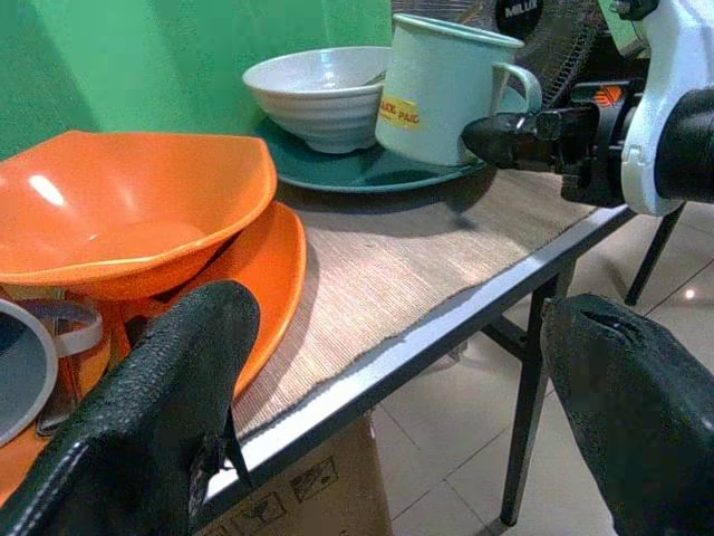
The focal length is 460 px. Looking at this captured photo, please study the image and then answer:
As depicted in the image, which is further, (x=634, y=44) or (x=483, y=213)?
(x=483, y=213)

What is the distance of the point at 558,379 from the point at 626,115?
153 mm

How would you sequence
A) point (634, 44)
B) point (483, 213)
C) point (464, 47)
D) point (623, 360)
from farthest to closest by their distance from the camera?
1. point (483, 213)
2. point (464, 47)
3. point (634, 44)
4. point (623, 360)

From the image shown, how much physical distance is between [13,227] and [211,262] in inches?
4.44

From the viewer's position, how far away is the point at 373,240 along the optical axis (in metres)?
0.292

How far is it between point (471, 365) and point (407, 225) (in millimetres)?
738

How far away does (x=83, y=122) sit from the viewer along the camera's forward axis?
1.202 ft

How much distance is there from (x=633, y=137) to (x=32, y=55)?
0.395m

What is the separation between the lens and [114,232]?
0.994ft

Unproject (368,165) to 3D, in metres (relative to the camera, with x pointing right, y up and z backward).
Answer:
(0.005, 0.082, -0.356)

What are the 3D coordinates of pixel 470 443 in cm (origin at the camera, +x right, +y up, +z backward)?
(20.4, -32.7, -86.1)

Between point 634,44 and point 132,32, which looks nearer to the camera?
point 634,44

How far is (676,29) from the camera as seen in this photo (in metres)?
0.171

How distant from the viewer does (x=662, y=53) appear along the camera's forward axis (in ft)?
0.582

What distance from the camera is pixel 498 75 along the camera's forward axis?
252 millimetres

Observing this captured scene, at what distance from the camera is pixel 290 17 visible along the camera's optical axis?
16.77 inches

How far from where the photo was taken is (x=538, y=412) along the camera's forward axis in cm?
58.3

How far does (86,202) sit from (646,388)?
0.332m

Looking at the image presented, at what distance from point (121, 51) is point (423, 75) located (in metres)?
0.259

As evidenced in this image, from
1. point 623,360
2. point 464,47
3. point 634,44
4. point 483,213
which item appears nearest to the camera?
point 623,360

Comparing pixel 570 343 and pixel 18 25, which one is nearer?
pixel 570 343

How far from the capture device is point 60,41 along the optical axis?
0.336 m

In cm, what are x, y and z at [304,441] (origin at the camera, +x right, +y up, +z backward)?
(-2.6, -7.5, -20.1)
